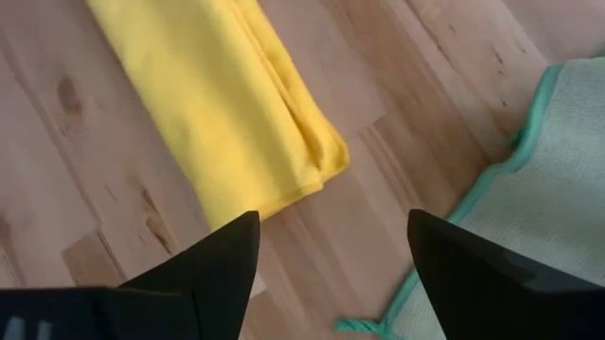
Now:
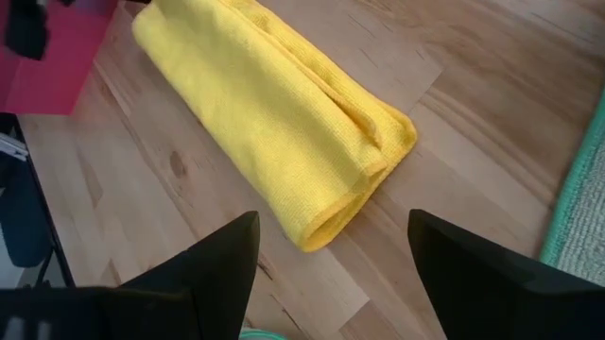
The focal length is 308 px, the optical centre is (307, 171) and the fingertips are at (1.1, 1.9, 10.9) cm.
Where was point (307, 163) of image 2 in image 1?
[246, 161]
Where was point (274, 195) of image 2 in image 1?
[203, 180]
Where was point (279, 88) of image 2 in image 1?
[237, 74]
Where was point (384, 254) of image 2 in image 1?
[290, 254]
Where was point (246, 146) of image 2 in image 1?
[179, 118]
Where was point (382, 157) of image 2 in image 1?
[319, 179]
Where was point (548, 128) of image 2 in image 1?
[441, 190]
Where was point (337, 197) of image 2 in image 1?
[267, 201]
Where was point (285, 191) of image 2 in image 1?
[217, 180]
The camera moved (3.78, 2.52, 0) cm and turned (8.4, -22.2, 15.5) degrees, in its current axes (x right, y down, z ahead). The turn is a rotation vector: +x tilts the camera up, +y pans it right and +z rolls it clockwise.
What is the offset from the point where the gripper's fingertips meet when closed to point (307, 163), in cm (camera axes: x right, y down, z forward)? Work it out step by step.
In image 1: (246, 161)
Lens distortion: small
Corrected for the turn = (246, 161) rotated by (-8.4, 22.2, -15.5) degrees = (371, 207)
Parallax in x = 371 - 307 = 64 px
Pixels from centre = 371 - 307 = 64 px
Depth = (focal length * move right - pixels from centre * move ahead) / parallax = (308 * 3.78 - 64 * 0) / 64 = (1164.24 - 0) / 64 = 1164.24 / 64 = 18.2 cm
Right of the camera = (x - centre x) * depth / focal length = (307 - 307) * 18.2 / 308 = 0.0 cm
Down from the camera = (y - centre y) * depth / focal length = (163 - 171) * 18.2 / 308 = -0.5 cm
Offset = (right, down, depth) - fingertips = (0.0, -0.5, 18.2) - (1.1, 1.9, 10.9) = (-1.1, -2.4, 7.3) cm
Between the fingers? no
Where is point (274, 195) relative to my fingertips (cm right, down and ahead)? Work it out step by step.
In image 1: (203, 180)
Lens distortion: small
Corrected for the turn = (203, 180) rotated by (-8.4, 22.2, -15.5) degrees = (336, 235)
Parallax in x = 336 - 274 = 62 px
Pixels from centre = 336 - 307 = 29 px
Depth = (focal length * move right - pixels from centre * move ahead) / parallax = (308 * 3.78 - 29 * 0) / 62 = (1164.24 - 0) / 62 = 1164.24 / 62 = 18.8 cm
Right of the camera = (x - centre x) * depth / focal length = (274 - 307) * 18.8 / 308 = -2.0 cm
Down from the camera = (y - centre y) * depth / focal length = (195 - 171) * 18.8 / 308 = 1.5 cm
Offset = (right, down, depth) - fingertips = (-2.0, 1.5, 18.8) - (1.1, 1.9, 10.9) = (-3.1, -0.4, 7.9) cm
Between the fingers? no
